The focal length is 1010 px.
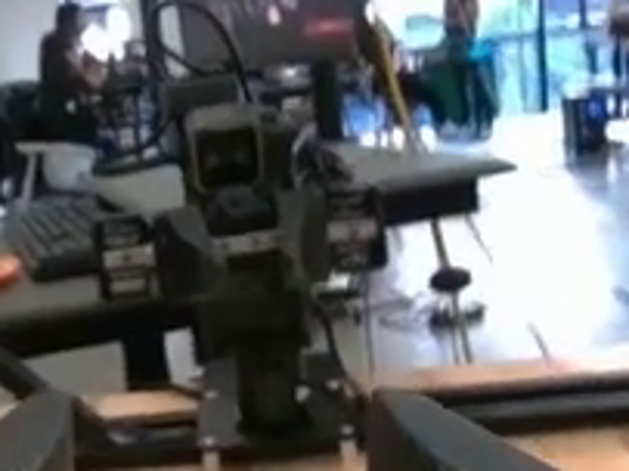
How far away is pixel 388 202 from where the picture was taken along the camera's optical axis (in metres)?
1.23

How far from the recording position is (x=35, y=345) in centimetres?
108.7

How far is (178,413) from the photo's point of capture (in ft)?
2.82

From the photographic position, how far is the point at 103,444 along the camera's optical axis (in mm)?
798

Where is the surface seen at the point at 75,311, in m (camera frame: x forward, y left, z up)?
(1.096, 0.269, -0.085)

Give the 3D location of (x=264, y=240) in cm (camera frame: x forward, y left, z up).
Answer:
(64.1, 3.4, -0.3)

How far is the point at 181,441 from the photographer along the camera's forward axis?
0.80 meters

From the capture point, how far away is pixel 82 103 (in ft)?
16.21

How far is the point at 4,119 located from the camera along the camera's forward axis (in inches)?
203.19

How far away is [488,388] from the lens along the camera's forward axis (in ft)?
2.89

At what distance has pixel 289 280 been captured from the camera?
1.949 feet
